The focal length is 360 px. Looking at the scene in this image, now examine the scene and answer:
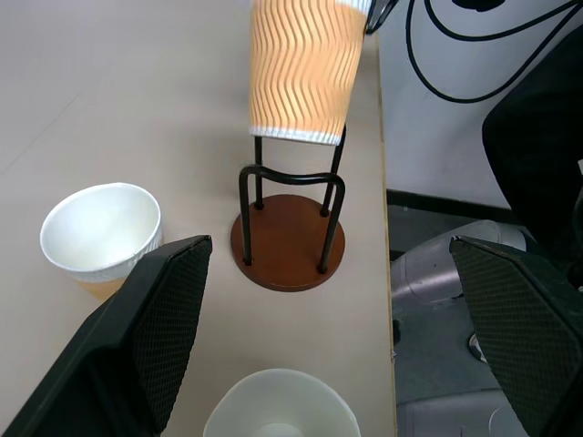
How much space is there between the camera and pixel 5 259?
30.9 centimetres

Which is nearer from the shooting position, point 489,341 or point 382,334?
point 489,341

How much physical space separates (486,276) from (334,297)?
22.5cm

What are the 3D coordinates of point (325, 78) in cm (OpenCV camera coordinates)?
(1.9, -7.9, 19.8)

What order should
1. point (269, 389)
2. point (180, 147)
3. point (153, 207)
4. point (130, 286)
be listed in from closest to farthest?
point (130, 286) → point (269, 389) → point (153, 207) → point (180, 147)

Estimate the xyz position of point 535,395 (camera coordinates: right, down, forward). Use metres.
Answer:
(0.047, 0.034, 0.068)

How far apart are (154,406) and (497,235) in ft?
1.477

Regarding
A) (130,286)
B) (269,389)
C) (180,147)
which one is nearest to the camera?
(130,286)

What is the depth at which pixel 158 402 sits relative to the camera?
0.069 metres

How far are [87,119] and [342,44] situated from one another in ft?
1.155

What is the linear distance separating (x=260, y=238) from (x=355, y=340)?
0.385ft

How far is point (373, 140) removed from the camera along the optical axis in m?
0.424

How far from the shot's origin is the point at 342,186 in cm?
24.2

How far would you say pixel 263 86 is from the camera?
0.202 m

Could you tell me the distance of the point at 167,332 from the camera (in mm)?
71

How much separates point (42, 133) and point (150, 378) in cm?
44.4

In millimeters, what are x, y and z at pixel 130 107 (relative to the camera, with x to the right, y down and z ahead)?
(-198, -139, 438)

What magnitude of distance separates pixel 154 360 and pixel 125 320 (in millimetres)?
11

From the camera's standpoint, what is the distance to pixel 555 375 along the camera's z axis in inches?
2.48

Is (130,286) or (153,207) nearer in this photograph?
(130,286)

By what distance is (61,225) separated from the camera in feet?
0.776

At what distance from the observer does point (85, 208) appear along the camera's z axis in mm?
253

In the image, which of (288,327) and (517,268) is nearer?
(517,268)
